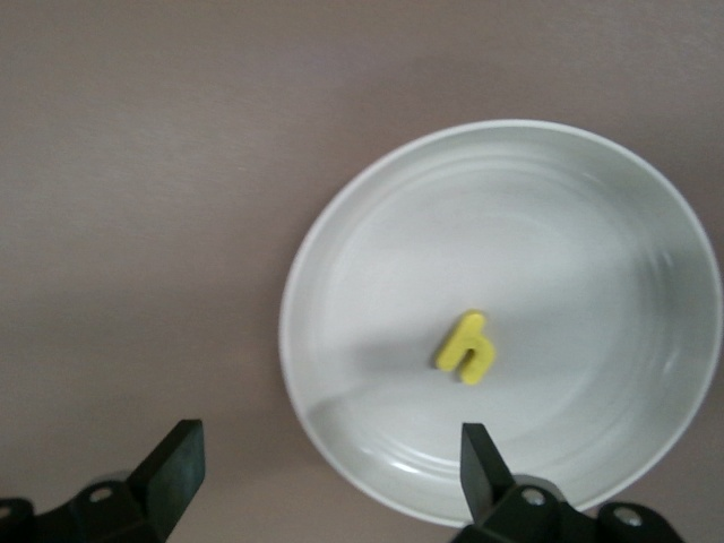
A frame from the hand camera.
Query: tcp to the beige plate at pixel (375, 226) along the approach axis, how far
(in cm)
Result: 5.0
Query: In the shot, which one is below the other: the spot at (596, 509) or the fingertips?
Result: the spot at (596, 509)
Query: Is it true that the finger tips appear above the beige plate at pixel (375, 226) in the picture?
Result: no
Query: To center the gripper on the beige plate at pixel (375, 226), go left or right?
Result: right
